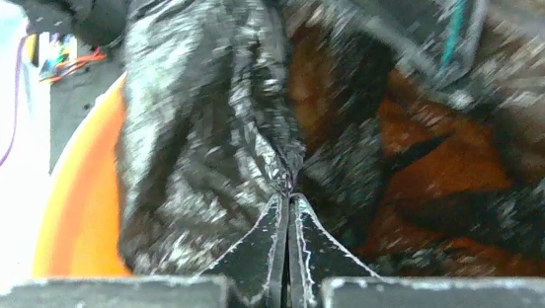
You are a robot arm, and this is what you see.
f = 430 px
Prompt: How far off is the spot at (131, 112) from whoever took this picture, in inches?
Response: 6.3 in

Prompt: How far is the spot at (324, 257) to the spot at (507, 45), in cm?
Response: 11.4 cm

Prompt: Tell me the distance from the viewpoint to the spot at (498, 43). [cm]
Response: 15.2 cm

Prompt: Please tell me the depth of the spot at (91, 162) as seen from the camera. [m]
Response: 0.185 m

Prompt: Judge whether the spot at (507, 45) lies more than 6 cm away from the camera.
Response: yes

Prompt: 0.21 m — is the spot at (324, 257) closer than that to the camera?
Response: yes

